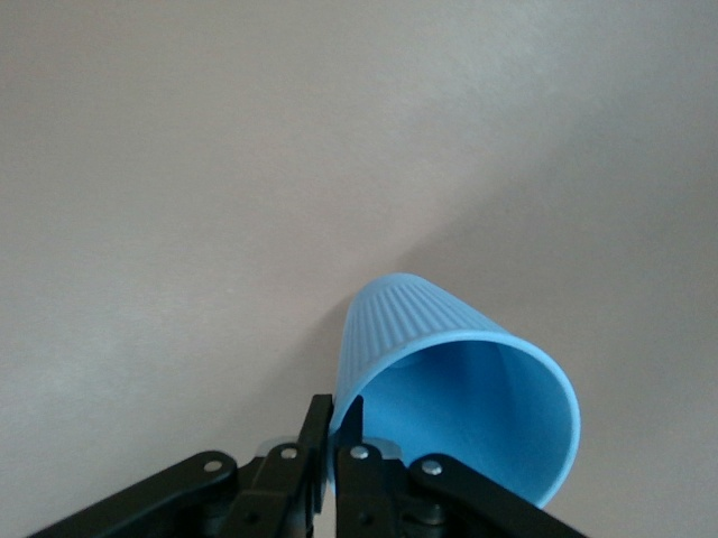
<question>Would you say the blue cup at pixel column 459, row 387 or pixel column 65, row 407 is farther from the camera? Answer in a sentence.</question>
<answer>Looking at the blue cup at pixel column 459, row 387 and pixel column 65, row 407, the one further back is pixel column 65, row 407.</answer>
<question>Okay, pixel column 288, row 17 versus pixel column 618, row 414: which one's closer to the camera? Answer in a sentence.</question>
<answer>For pixel column 288, row 17 versus pixel column 618, row 414, closer to the camera is pixel column 288, row 17.</answer>
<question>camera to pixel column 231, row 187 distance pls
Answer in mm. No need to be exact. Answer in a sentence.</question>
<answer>From the viewpoint of this photo, pixel column 231, row 187 is 271 millimetres away.</answer>
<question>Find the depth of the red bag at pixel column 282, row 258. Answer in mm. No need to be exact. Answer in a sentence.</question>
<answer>This image doesn't seem to have a red bag in it.</answer>
